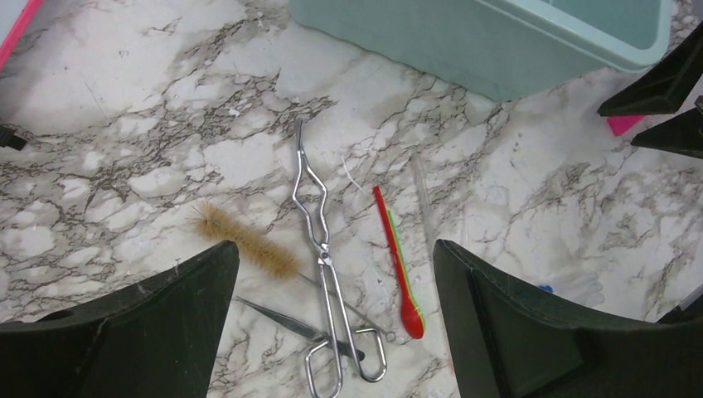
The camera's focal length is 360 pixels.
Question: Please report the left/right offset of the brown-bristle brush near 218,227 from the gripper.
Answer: About 10.2 centimeters left, I think.

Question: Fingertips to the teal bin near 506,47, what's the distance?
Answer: The fingertips are 21.8 centimeters from the teal bin.

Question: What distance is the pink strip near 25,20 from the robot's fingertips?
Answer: It measures 27.5 centimeters.

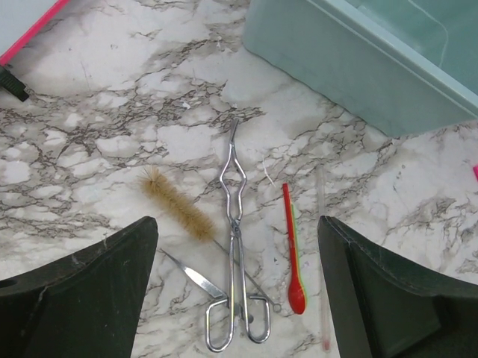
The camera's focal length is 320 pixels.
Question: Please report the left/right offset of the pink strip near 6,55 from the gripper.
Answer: About 20.3 centimeters left, I think.

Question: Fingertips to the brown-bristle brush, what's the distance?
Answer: The fingertips are 20.0 centimeters from the brown-bristle brush.

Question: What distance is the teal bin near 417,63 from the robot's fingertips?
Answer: It measures 22.7 centimeters.

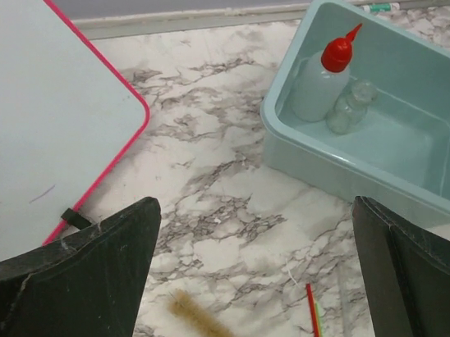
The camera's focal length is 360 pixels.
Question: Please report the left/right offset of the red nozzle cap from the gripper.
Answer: About 8.2 centimeters right, I think.

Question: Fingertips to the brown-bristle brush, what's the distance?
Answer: The fingertips are 32.0 centimeters from the brown-bristle brush.

